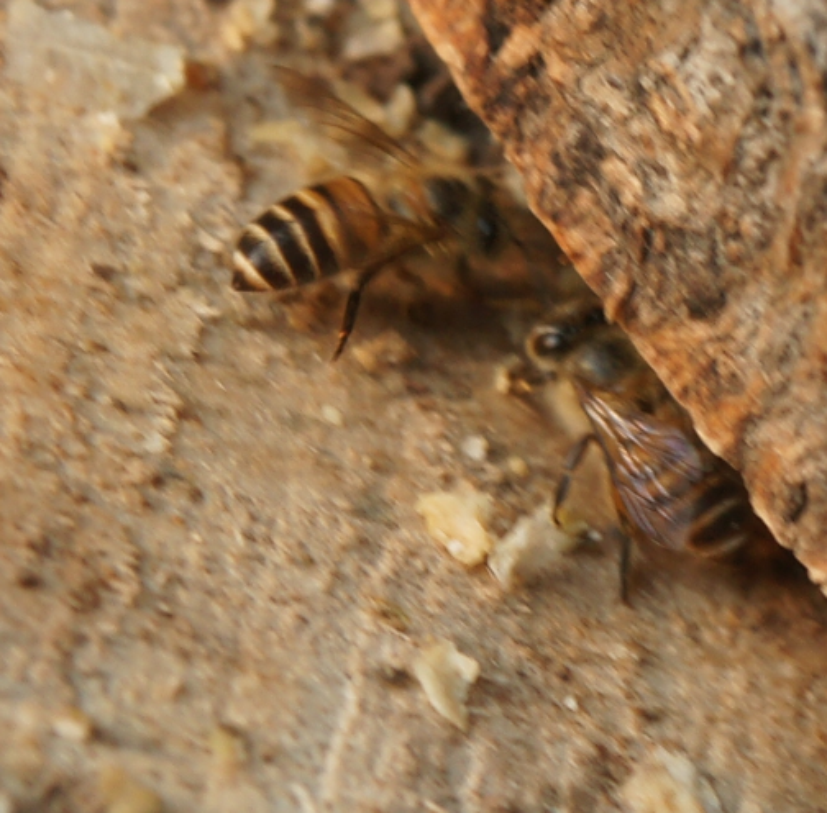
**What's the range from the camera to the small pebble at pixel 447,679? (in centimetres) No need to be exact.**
5

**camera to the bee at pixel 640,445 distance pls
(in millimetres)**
62

